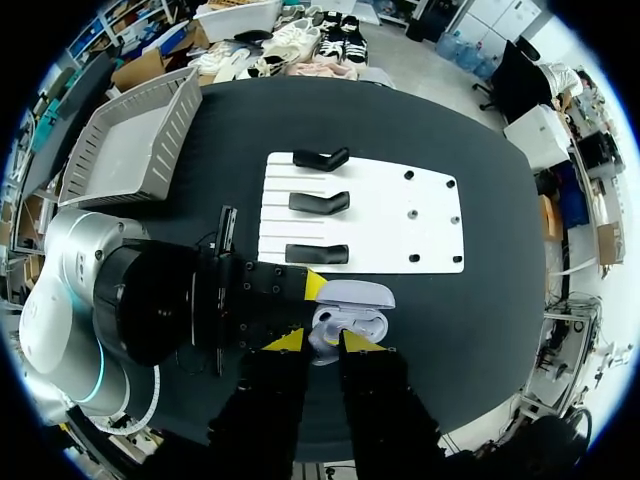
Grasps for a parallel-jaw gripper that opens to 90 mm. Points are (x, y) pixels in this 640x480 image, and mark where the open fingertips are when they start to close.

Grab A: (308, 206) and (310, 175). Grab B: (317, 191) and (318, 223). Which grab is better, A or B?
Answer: B

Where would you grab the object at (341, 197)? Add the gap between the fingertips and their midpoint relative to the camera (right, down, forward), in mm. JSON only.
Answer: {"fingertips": [[317, 191], [317, 223]], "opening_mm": 42, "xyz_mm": [-8, -54, 254]}

